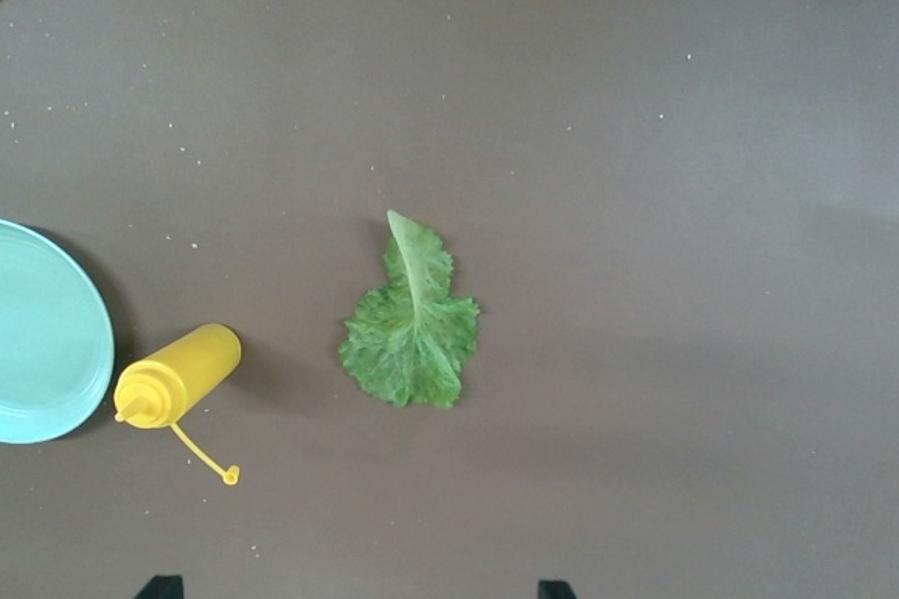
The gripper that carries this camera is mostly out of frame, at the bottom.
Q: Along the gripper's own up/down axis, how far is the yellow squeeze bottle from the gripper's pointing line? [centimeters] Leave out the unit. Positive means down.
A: -2.9
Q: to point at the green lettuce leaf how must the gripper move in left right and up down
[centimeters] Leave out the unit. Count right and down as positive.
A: (1.8, -4.7)
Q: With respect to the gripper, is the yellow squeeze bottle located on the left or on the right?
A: left
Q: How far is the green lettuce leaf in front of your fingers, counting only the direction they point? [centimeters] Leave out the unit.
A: 35.4
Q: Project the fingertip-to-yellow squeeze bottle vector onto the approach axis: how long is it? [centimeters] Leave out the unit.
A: 24.0
